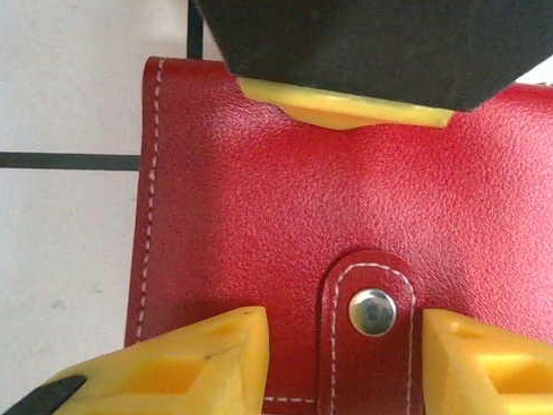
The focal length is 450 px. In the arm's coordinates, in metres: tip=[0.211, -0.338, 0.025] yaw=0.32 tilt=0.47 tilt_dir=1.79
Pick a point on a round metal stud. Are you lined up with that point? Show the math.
Round metal stud: at (372, 311)
Where the gripper would land: (343, 327)
Offset right in the picture ≈ 0.006 m
Offset up in the picture ≈ 0.004 m
Picture right, in the arm's axes = (cos(yaw), sin(yaw)) = (cos(0.32), sin(0.32)) = (0.949, 0.315)
Picture up, in the arm's axes = (-sin(yaw), cos(yaw)) = (-0.315, 0.949)
Move = offset right × picture right + offset up × picture up = 0.006 × (0.949, 0.315) + 0.004 × (-0.315, 0.949) = (0.004, 0.006) m
Target = tip + move = (0.211, -0.338) + (0.004, 0.006) = (0.215, -0.332) m
Distance to move = √(0.004² + 0.006²) = 0.007 m
Lined up (within 0.02 m)? 0.007 < 0.02, so yes
